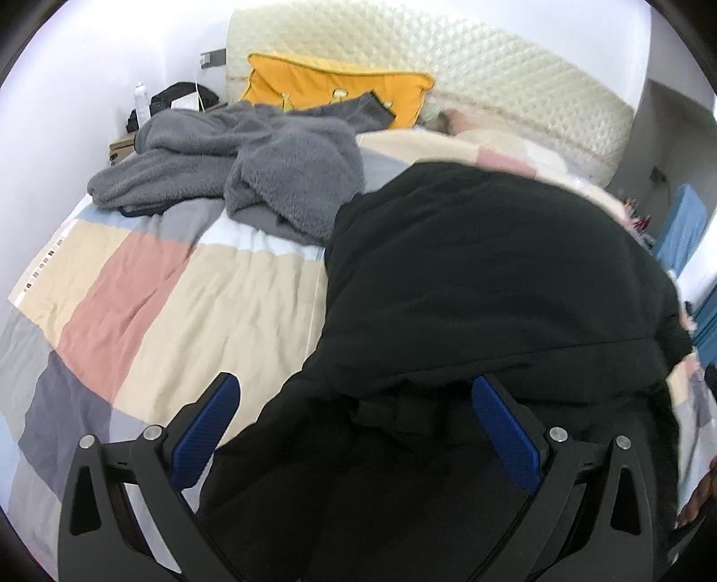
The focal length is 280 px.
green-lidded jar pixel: can't see any green-lidded jar
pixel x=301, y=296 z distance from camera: 29 cm
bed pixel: x=147, y=287
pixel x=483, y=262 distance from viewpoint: 14 cm
